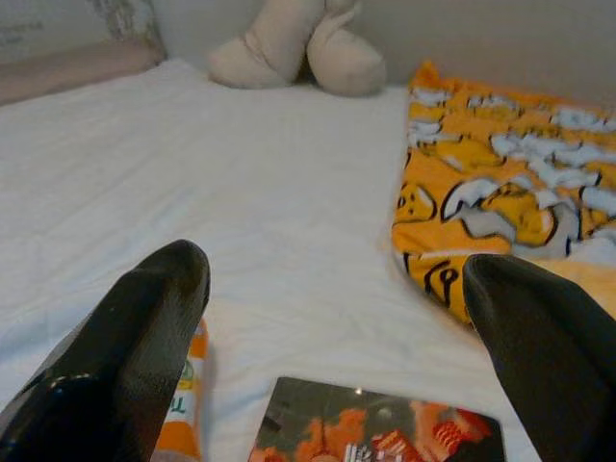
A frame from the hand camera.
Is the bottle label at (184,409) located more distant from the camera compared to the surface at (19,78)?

No.

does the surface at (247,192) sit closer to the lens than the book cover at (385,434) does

No.

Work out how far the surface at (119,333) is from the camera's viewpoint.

62 mm from the camera.

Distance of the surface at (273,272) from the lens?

About 380 mm from the camera.

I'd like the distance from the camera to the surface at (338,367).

That's 291 mm.

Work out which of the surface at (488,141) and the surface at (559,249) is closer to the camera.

Should be the surface at (559,249).

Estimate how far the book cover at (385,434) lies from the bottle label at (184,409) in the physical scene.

~118 mm

